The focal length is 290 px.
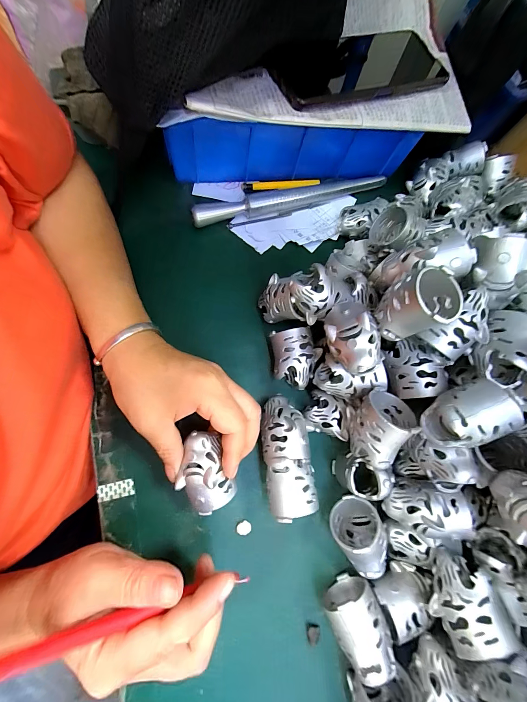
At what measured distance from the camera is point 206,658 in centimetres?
17.4

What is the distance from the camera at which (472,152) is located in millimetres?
337

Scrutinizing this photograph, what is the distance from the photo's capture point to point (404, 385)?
0.230 m

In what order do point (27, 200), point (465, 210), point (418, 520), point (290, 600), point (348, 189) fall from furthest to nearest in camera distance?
point (348, 189) > point (465, 210) > point (290, 600) > point (418, 520) > point (27, 200)

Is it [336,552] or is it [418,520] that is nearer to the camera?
[418,520]

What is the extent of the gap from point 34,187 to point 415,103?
0.330 meters

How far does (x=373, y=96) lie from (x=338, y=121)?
0.158 ft

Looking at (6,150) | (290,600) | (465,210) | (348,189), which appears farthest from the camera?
(348,189)

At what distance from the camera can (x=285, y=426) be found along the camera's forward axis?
23.6 cm

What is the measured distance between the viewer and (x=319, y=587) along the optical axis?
25.3cm

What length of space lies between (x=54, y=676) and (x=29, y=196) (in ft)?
2.217

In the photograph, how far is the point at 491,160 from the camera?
13.35 inches

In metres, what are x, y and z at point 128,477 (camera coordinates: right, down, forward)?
(-0.115, 0.106, 0.247)

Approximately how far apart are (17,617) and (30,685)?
441 mm

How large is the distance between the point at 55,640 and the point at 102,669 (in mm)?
28

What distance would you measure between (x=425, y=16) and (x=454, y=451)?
1.430ft

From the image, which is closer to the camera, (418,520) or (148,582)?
(148,582)

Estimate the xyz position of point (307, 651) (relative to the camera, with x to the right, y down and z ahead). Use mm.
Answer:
(33, 233, 242)

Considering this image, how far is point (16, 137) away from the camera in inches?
5.55

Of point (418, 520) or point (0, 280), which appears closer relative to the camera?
point (0, 280)

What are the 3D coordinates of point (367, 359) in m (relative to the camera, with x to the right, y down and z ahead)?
(0.070, 0.004, 0.202)

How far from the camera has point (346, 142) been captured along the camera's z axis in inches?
11.91

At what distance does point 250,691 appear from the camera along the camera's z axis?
23.3 cm
